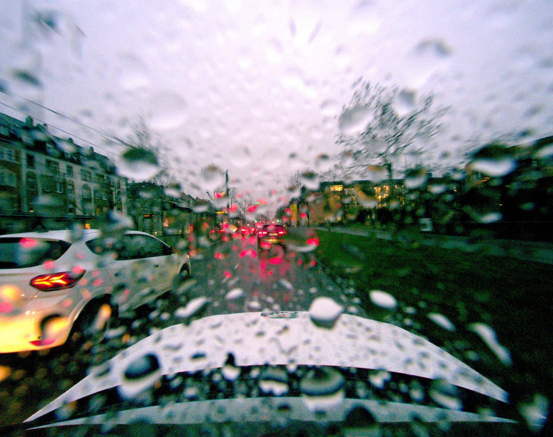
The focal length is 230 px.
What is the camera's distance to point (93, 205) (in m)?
49.0

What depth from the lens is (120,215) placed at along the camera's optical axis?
58.0m

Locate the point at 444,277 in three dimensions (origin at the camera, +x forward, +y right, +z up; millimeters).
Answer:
(5297, 3851, -1331)

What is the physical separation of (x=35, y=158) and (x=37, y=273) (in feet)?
15.8

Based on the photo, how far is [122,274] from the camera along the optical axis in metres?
3.32

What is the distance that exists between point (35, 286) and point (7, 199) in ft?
156

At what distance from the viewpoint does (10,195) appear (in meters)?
33.6

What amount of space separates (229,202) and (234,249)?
622 inches

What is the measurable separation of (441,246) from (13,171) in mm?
52253

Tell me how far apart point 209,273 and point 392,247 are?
8265mm

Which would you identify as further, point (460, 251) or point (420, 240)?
point (420, 240)

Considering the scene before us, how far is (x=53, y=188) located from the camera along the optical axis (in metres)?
39.2

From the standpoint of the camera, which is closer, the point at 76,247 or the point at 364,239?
the point at 76,247

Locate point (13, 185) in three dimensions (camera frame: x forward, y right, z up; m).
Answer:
(34.24, -38.66, 4.85)

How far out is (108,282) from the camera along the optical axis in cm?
304

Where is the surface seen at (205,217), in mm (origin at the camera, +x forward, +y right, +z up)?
(21584, -6605, 45)

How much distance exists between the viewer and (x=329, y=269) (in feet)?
23.5

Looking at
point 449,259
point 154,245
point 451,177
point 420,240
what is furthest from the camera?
point 451,177

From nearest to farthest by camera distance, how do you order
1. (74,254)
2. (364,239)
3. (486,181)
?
1. (74,254)
2. (364,239)
3. (486,181)

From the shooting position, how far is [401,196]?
90.0 ft

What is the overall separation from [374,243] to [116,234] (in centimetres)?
1241

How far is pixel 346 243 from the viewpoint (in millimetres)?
13850

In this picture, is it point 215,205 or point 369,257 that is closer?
point 369,257
